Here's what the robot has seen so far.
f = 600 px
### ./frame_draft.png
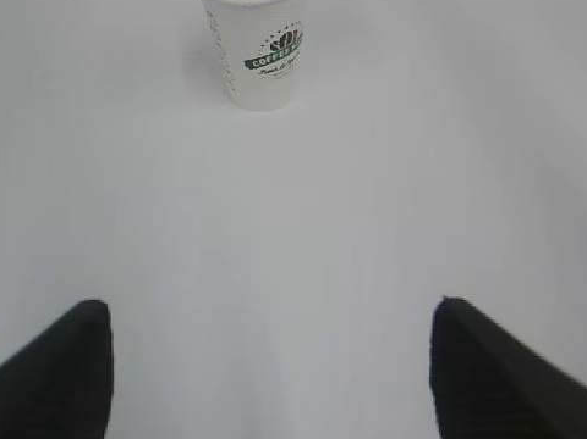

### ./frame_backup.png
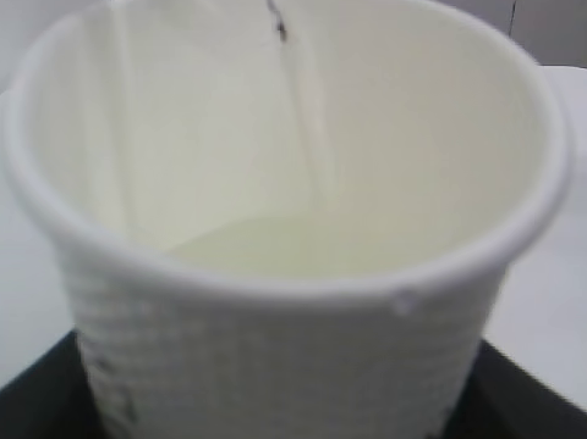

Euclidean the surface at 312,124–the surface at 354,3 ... 0.026 m
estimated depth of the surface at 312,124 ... 0.128 m
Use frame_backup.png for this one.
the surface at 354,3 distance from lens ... 0.113 m
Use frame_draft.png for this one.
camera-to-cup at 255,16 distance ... 0.398 m
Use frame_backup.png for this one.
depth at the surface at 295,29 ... 0.118 m
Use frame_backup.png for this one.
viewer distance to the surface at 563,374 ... 0.304 m
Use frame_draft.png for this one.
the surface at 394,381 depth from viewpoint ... 0.361 m
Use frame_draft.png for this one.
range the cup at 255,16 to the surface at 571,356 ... 0.288 m
